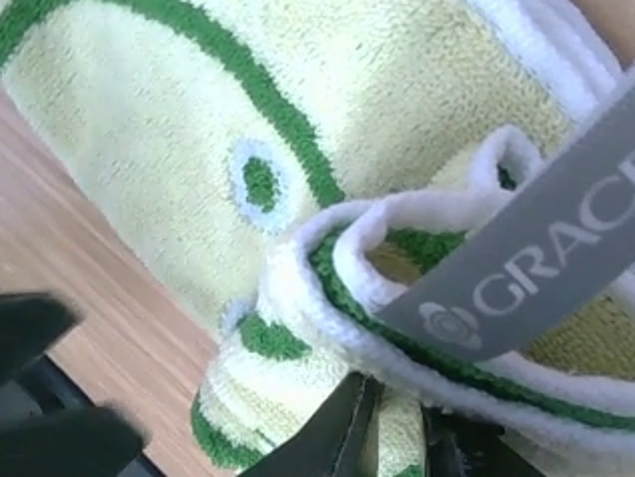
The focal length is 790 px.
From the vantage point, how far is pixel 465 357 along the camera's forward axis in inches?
4.06

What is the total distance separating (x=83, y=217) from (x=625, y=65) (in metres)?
0.195

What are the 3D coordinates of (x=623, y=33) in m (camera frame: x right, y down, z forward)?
(0.044, -0.029, 0.110)

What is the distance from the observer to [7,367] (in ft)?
0.657

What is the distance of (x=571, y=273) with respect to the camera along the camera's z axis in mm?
90

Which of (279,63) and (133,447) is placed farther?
(133,447)

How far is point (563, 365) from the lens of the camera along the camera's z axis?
0.356 feet

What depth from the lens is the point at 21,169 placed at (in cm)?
28.5

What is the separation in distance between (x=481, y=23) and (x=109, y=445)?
0.372 ft

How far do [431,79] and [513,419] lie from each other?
52 mm

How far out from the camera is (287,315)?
4.70 inches

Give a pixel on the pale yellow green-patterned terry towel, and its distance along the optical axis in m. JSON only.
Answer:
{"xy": [151, 57], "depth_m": 0.166}

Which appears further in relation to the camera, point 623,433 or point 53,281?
point 53,281

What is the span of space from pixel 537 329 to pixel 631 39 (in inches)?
1.79

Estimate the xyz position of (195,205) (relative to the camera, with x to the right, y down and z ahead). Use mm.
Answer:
(-26, -7, 177)

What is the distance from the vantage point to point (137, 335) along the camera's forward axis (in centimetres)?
27.4

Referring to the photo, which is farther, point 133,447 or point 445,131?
point 133,447

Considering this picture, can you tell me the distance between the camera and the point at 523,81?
0.365 ft
